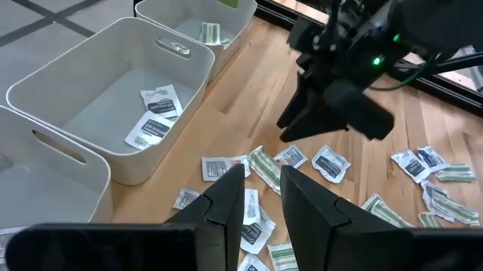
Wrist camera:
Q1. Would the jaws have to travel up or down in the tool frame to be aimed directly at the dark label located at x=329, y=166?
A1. Go down.

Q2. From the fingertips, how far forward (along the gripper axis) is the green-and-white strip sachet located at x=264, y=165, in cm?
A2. 20.8 centimeters from the fingertips.

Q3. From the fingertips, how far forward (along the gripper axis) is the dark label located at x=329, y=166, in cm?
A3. 23.0 centimeters from the fingertips.

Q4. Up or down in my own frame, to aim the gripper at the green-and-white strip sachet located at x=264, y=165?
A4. It's down in the gripper's frame.

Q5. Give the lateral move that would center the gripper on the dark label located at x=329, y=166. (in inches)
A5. About 4.6 inches to the right, I think.

